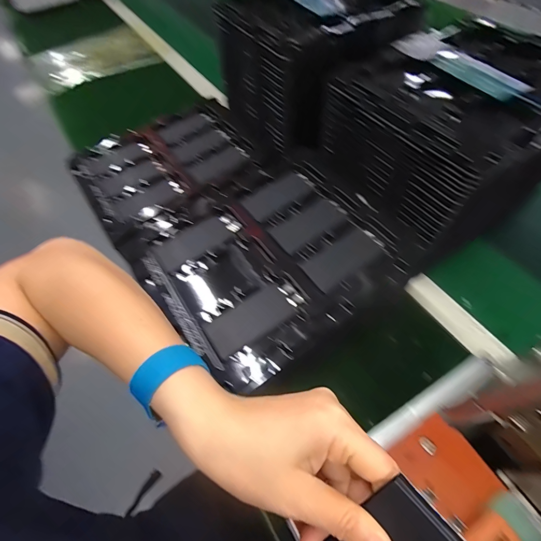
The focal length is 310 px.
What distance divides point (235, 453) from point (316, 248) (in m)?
0.226

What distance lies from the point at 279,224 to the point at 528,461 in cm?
29.0

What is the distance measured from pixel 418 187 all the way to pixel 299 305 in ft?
0.615

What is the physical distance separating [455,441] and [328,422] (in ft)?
0.439

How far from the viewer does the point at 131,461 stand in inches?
16.05

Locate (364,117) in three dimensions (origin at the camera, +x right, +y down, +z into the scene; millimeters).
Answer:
(107, -175, 357)

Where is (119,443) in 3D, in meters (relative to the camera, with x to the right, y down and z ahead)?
(-0.193, 0.222, 0.400)

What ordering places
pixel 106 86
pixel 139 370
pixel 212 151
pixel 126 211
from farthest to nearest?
pixel 106 86, pixel 212 151, pixel 126 211, pixel 139 370

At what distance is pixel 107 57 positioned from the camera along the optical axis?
0.946 metres

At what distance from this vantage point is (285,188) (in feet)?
1.292

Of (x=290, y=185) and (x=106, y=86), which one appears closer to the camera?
(x=290, y=185)

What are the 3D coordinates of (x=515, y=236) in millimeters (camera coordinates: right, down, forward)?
(429, -60, 546)

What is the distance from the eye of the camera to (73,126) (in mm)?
853

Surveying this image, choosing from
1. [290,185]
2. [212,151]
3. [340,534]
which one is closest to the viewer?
[340,534]

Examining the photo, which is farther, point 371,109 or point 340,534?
point 371,109

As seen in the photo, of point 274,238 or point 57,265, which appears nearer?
point 57,265

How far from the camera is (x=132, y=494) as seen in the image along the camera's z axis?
1.344 feet

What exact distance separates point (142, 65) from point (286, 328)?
86.2cm

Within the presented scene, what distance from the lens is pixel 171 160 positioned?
491 millimetres

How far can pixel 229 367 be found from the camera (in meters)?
0.280

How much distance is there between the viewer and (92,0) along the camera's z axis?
1.009 meters

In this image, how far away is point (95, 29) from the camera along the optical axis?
43.26 inches

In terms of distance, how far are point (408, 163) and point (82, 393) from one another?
458 millimetres
